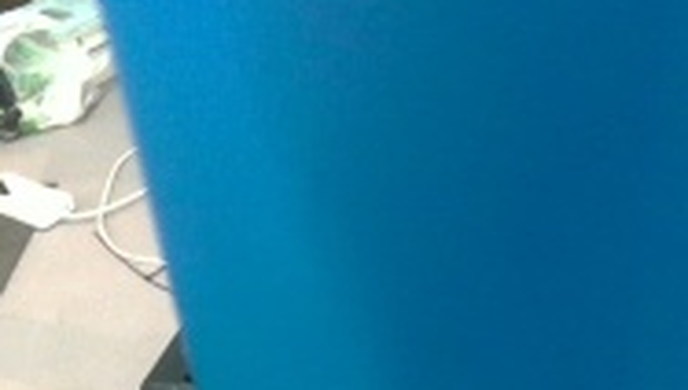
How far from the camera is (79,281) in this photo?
1.900 metres

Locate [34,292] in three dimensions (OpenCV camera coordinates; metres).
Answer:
(-0.702, 0.227, 1.892)

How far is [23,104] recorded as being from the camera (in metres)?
2.761

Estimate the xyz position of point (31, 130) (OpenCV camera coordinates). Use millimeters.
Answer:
(-994, -200, 2694)

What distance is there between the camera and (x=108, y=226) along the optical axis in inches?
82.61

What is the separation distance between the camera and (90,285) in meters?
1.882

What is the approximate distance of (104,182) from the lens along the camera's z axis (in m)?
2.277

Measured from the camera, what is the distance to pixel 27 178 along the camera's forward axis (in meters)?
2.375

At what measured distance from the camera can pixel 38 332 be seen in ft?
5.753

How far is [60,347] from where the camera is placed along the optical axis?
5.572 ft

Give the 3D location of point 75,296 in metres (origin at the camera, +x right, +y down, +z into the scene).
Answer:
(-0.600, 0.231, 1.853)

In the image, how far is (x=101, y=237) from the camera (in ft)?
6.721
